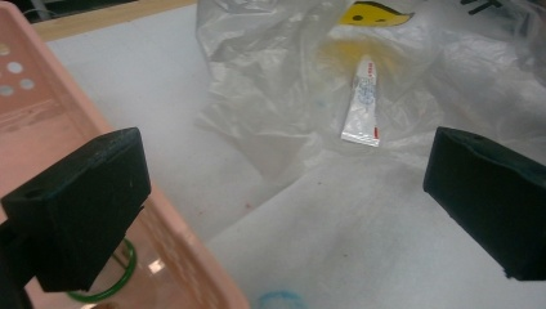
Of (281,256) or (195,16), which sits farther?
(195,16)

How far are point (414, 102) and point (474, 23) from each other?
228 mm

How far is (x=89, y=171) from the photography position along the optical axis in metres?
0.061

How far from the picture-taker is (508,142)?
10.67 inches

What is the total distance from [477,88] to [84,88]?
425 mm

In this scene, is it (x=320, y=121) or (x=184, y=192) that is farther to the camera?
(x=320, y=121)

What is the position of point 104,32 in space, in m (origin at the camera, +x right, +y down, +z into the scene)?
(-0.206, -0.150, 0.340)

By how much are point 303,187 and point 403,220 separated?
0.258 feet

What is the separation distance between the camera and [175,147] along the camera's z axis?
236mm

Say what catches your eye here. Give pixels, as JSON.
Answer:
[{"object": "green ring", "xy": [110, 285]}]

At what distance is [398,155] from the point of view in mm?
249

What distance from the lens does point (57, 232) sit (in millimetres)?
53

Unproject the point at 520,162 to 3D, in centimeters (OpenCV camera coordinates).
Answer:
(5.6, 0.2, 6.3)

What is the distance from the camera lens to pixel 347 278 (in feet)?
0.588

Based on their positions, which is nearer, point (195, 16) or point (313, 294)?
point (313, 294)

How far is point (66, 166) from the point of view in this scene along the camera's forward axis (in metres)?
0.062

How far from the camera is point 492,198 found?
66 millimetres
